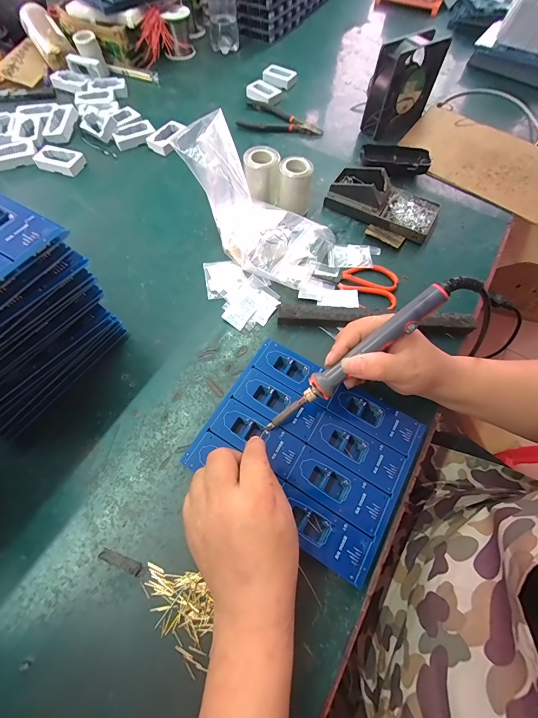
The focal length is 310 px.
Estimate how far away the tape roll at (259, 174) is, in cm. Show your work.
Edge pixels: (261, 145), (261, 201)
Real size across the view ≈ 8.2 cm
Size in the image = 201 − 145 = 56 px
Distance from the camera = focal length × real size / size in the image = 310 × 8.2 / 56 = 45.4 cm
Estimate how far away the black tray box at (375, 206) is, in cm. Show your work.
Edge pixels: (334, 180), (436, 220)
Real size across the view ≈ 16.3 cm
Size in the image = √((436 − 334)² + (220 − 180)²) = 110 px
Distance from the camera = focal length × real size / size in the image = 310 × 16.3 / 110 = 45.9 cm
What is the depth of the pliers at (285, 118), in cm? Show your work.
Edge pixels: (238, 121), (321, 136)
Real size across the view ≈ 15.3 cm
Size in the image = √((321 − 238)² + (136 − 121)²) = 84 px
Distance from the camera = focal length × real size / size in the image = 310 × 15.3 / 84 = 56.5 cm
